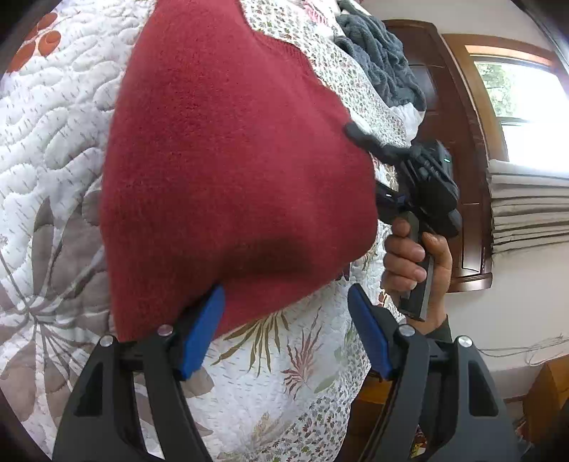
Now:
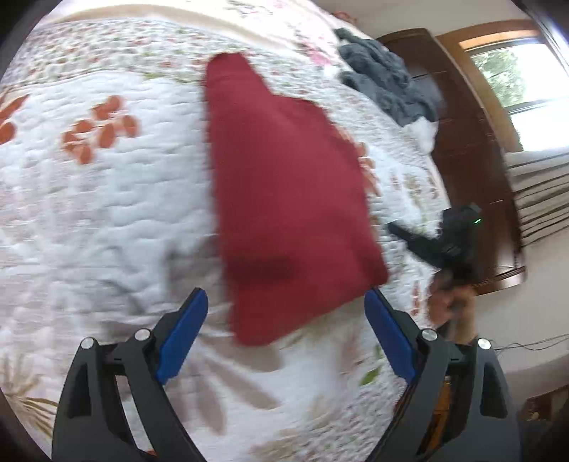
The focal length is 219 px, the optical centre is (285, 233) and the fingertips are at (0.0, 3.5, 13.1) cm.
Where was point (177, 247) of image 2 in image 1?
[54, 207]
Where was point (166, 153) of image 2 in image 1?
[77, 72]
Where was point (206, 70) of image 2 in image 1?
out of view
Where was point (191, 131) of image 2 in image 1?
[123, 46]
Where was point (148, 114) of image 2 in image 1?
[76, 28]
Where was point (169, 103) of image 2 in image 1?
[108, 16]
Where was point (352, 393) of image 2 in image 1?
[306, 404]
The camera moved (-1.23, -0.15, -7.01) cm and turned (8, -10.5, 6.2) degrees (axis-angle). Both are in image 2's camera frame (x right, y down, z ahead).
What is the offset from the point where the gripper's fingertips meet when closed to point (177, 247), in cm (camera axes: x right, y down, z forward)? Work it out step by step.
Match in image 1: (54, 207)
Lens distortion: too large to triangulate
Depth ≈ 14.0 cm
Right of the camera ≈ -7.6 cm
Down from the camera ≈ 0.9 cm
From the fingertips = (right, down, depth) - fingertips = (-7.6, 0.9, 14.0) - (0.0, 3.5, 13.1) = (-7.6, -2.6, 0.9) cm
Would closing now pinch that exact spot? no
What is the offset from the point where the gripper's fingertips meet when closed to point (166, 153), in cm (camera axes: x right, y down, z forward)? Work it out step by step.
Match in image 1: (77, 72)
Lens distortion: too large to triangulate
Depth ≈ 14.7 cm
Right of the camera ≈ -9.5 cm
Down from the camera ≈ -6.4 cm
From the fingertips = (right, down, depth) - fingertips = (-9.5, -6.4, 14.7) - (0.0, 3.5, 13.1) = (-9.5, -9.9, 1.6) cm
Would closing now pinch that exact spot? no
